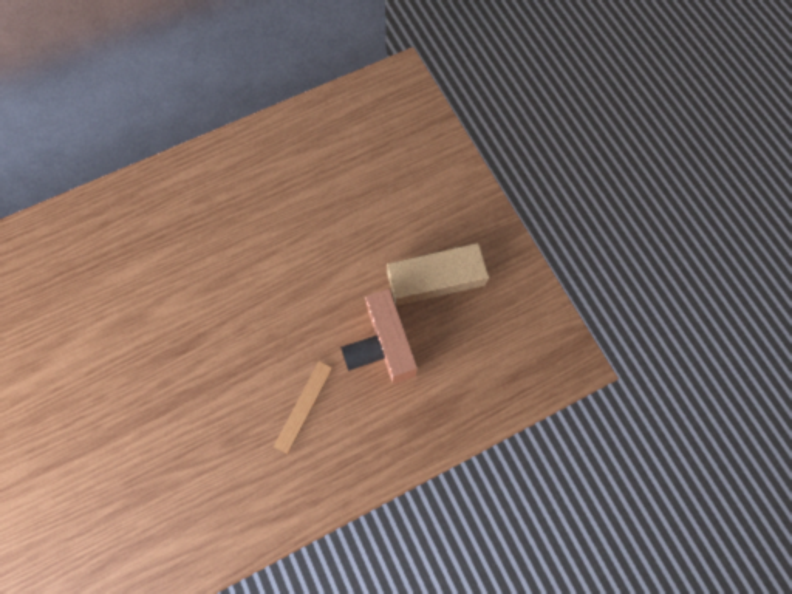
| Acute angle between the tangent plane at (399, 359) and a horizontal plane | 0 deg |
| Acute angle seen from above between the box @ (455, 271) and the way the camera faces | 76 deg |
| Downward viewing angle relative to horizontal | 73 deg |
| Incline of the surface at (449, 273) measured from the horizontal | 0 deg |
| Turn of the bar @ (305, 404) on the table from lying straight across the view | 64 deg |
